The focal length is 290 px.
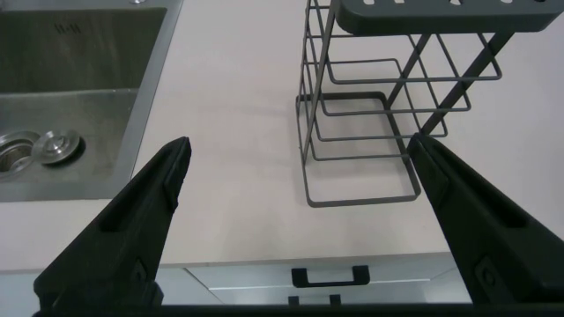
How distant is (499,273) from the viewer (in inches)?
3.03

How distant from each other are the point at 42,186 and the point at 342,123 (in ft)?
1.151

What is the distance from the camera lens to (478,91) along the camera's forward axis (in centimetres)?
40.4

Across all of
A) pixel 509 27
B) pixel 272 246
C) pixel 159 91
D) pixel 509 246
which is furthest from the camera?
pixel 159 91

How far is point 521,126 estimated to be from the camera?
1.201 feet

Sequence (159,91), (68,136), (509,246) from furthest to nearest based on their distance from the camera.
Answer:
(68,136) > (159,91) > (509,246)

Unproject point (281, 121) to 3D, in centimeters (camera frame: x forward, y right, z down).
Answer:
(36.4, 0.1, -5.1)

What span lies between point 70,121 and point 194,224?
48.4 cm

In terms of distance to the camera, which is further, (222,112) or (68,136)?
(68,136)

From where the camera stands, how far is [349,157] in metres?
0.327

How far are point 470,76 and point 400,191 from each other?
5.22 inches

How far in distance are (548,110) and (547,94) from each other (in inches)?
1.43

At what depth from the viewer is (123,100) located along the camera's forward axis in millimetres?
616

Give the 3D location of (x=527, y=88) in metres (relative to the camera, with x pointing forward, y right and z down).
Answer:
(0.410, 0.357, -0.107)

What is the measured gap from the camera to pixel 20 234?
0.284 m

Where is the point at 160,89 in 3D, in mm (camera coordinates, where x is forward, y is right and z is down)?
(396, -166, -101)

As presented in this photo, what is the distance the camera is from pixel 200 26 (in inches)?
18.94

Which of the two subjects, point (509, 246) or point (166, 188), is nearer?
point (509, 246)

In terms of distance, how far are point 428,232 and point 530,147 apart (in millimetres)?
192

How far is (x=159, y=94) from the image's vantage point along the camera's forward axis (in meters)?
0.390

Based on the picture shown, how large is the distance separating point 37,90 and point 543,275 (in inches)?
32.87

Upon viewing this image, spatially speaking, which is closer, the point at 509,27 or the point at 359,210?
the point at 509,27

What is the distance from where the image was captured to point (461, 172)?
0.101 m
